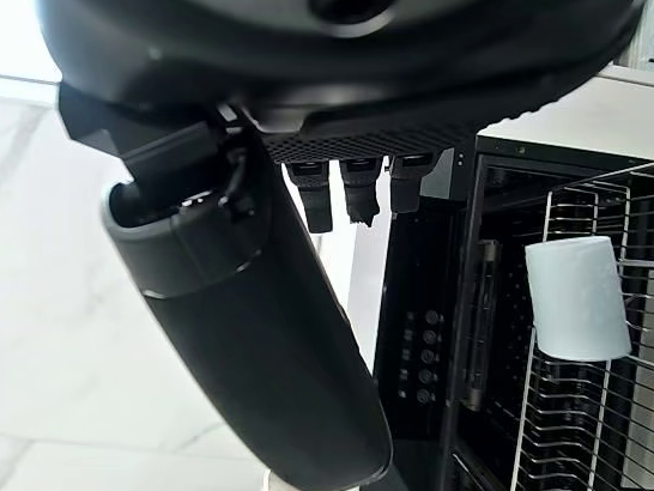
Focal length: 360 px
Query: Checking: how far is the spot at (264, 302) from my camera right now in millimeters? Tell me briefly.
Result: The distance from the camera to the spot at (264, 302) is 64mm.
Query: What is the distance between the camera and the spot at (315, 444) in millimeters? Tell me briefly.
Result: The spot at (315, 444) is at a depth of 78mm.
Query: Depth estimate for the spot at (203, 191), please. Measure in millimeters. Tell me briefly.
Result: Along the camera's viewing axis, the spot at (203, 191) is 58mm out.
